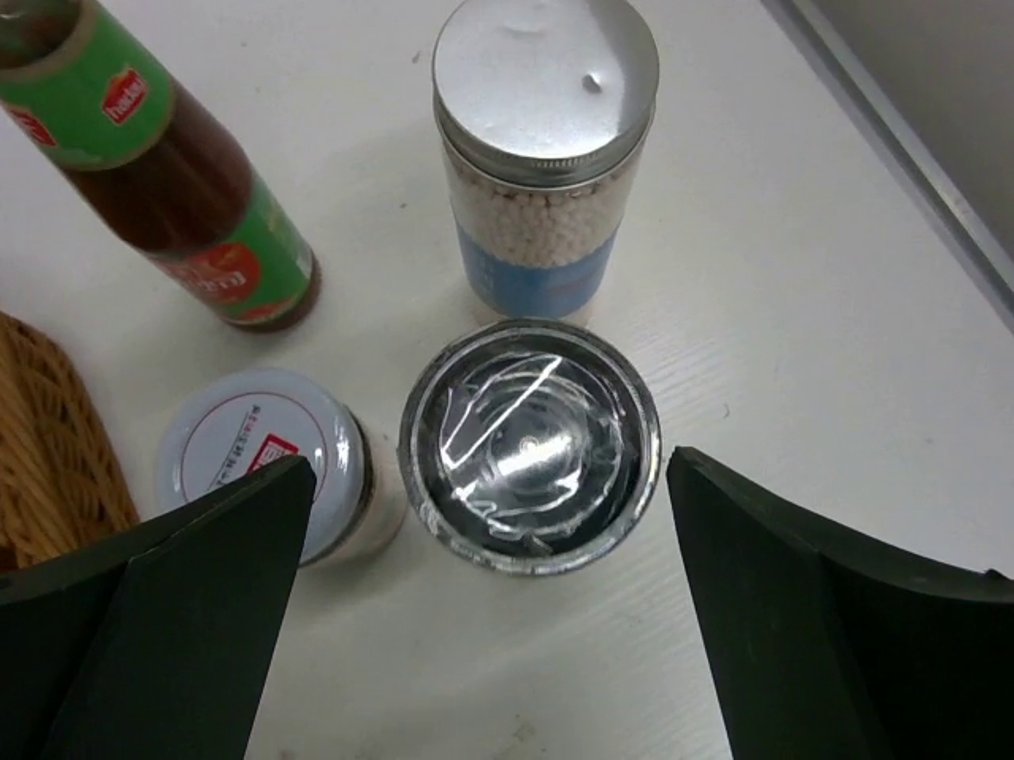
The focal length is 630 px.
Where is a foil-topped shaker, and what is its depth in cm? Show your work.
Location: (526, 445)
Edge pixels: (400, 448), (659, 448)
Apparent size = 659 − 400 = 259 px
Actual size ≈ 6.1 cm
Depth = focal length × actual size / apparent size = 630 × 6.1 / 259 = 14.8 cm
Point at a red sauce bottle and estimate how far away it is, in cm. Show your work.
Location: (173, 173)
Edge pixels: (98, 213), (203, 107)
Apparent size = √((203 − 98)² + (213 − 107)²) = 149 px
Actual size ≈ 4.6 cm
Depth = focal length × actual size / apparent size = 630 × 4.6 / 149 = 19.4 cm
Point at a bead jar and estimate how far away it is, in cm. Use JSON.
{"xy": [542, 157], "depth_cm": 15.0}
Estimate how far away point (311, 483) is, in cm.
14.9
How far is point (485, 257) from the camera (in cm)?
21.1
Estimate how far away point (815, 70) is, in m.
0.337
